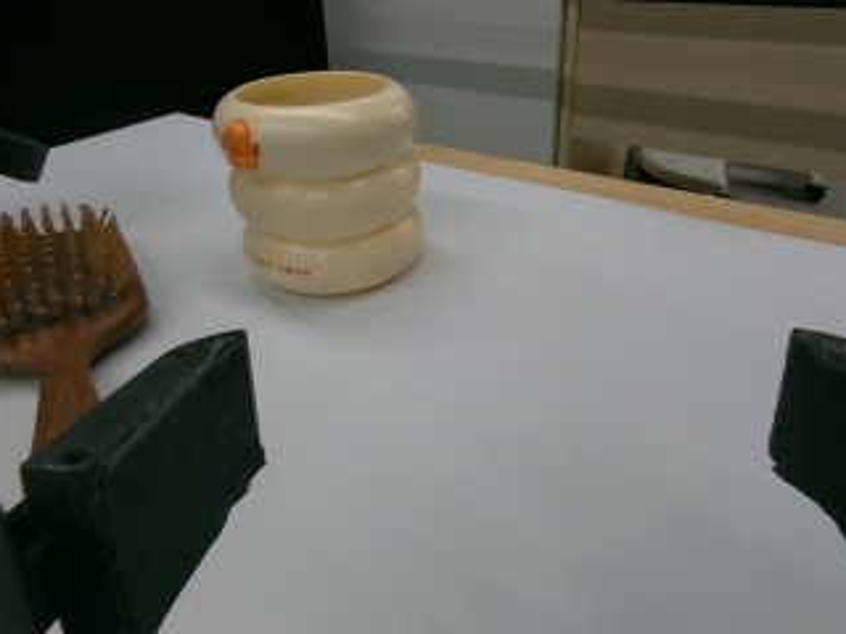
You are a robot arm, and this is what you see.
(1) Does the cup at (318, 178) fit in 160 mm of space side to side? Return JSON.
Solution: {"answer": true}
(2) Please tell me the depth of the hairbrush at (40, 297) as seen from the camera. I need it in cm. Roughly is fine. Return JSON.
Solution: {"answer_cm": 27}
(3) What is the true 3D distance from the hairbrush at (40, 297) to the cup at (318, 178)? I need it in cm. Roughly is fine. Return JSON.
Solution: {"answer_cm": 14}
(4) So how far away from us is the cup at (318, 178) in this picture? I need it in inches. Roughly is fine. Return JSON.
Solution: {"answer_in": 11}
